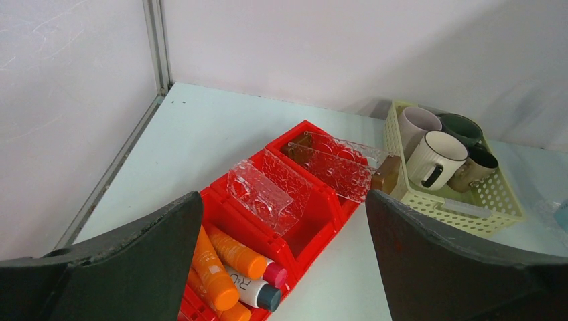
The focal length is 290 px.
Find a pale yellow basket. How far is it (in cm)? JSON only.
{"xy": [479, 210], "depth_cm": 47.7}
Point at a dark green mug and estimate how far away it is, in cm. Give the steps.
Pixel: (458, 125)
Endpoints: (441, 115), (479, 140)
Apparent size = sqrt((479 - 441)**2 + (140 - 115)**2) = 45 px
True size ~ 9.5 cm
Depth = focal length * true size / apparent size = 290 * 9.5 / 45 = 61.2 cm
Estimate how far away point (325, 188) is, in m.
0.450
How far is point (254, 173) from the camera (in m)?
0.416
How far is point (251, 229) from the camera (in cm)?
38.5
